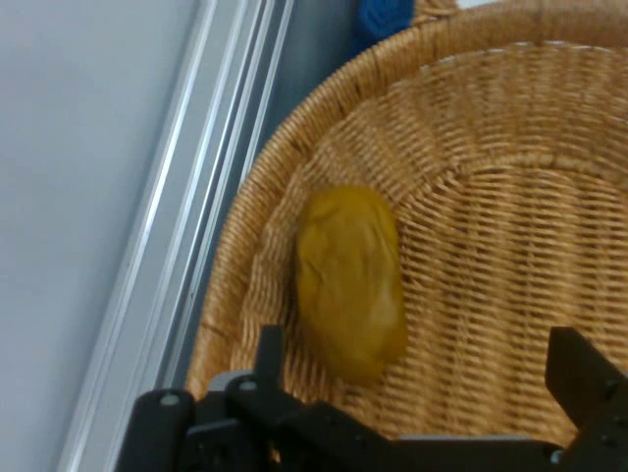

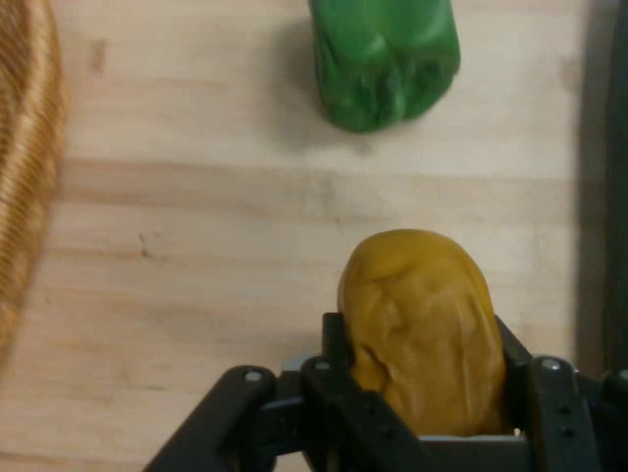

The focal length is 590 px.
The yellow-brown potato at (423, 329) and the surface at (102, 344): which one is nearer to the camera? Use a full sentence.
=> Comparing the yellow-brown potato at (423, 329) and the surface at (102, 344), the smaller distance from the camera belongs to the yellow-brown potato at (423, 329).
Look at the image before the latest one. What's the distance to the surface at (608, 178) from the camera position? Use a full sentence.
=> From where the picture was taken, the surface at (608, 178) is about 11.5 in away.
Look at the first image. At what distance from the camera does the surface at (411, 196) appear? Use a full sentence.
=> Seen from the camera, the surface at (411, 196) lies at a depth of 12.6 in.
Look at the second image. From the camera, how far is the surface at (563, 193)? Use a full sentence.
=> The camera is separated from the surface at (563, 193) by 11.2 in.
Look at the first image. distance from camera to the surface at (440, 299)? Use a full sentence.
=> The surface at (440, 299) has a depth from the camera of 11.9 in.
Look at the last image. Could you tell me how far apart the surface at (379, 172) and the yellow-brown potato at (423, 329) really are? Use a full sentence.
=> Measured point to point, the surface at (379, 172) and the yellow-brown potato at (423, 329) are 6.0 in apart.
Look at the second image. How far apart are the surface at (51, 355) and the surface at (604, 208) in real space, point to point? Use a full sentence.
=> The 3D distance between the surface at (51, 355) and the surface at (604, 208) comes to 10.4 in.
